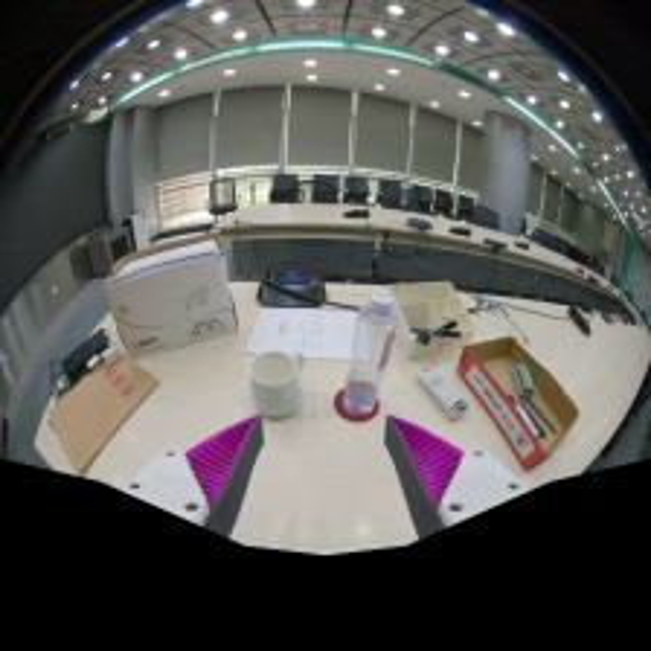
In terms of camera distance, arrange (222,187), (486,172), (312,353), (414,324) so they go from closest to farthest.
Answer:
1. (312,353)
2. (414,324)
3. (486,172)
4. (222,187)

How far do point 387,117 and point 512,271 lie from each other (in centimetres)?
405.1

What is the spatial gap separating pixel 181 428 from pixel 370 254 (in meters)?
2.46

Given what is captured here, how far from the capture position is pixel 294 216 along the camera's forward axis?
1909mm

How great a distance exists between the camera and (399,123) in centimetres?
400.7

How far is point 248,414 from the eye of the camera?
17.53 inches

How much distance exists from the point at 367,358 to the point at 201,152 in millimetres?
5335

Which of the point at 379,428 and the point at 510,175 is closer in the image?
the point at 379,428

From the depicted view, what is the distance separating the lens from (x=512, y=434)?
1.233 feet

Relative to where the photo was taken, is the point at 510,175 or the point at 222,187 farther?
the point at 222,187

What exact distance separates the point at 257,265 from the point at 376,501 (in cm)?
236.2

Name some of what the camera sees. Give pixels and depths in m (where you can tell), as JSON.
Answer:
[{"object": "conference microphone", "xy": [292, 289], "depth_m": 0.765}, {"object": "open cardboard box", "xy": [518, 399], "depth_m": 0.474}, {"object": "short white cup", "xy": [280, 385], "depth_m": 0.389}, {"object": "tall clear cylinder", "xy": [370, 356]}, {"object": "large white box", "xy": [172, 297], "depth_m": 0.501}]

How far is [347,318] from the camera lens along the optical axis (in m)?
0.72

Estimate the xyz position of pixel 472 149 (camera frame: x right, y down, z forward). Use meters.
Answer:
(3.712, -4.459, 4.442)

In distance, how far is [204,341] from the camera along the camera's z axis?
604 mm

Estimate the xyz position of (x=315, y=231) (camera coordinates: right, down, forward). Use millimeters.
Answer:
(-86, -678, 1767)

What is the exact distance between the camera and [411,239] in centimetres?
179.9

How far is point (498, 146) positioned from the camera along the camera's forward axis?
8.835 feet
